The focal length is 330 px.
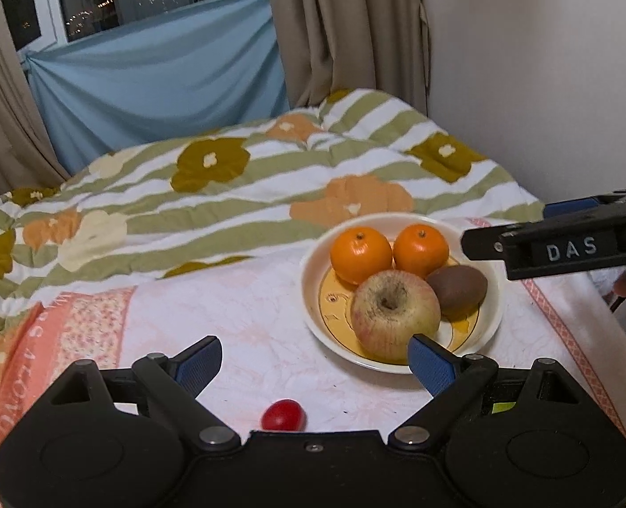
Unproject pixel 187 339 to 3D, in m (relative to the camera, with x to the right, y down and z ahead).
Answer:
(-0.128, 0.086, 0.313)

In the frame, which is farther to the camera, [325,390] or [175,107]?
[175,107]

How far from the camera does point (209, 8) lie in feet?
3.447

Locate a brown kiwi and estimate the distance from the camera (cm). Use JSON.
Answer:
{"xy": [458, 287], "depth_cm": 27.7}

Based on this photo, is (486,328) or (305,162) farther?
(305,162)

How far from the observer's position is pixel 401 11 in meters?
1.067

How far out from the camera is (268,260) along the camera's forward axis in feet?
1.290

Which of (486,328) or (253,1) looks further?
(253,1)

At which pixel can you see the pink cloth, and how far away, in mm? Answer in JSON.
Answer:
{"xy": [249, 312], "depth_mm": 332}

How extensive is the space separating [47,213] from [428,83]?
1.619 meters

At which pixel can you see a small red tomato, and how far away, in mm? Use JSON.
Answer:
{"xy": [283, 416], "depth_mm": 225}

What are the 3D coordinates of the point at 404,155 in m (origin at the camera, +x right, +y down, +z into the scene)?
(0.253, -0.273, 0.865)

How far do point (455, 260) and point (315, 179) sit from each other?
1.774 ft

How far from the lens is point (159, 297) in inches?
14.18

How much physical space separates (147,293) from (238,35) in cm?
127.3

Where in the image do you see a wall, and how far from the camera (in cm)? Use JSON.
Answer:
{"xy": [564, 90], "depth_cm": 63.0}

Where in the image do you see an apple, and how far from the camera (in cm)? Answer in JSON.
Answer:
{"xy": [391, 312], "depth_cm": 24.1}

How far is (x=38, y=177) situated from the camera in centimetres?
110.8

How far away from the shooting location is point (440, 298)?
10.88 inches

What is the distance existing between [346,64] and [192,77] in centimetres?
66.4

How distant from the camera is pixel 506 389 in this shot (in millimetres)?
85

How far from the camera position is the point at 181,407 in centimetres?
7.0

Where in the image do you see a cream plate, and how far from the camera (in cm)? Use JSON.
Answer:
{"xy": [308, 287], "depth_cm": 31.6}
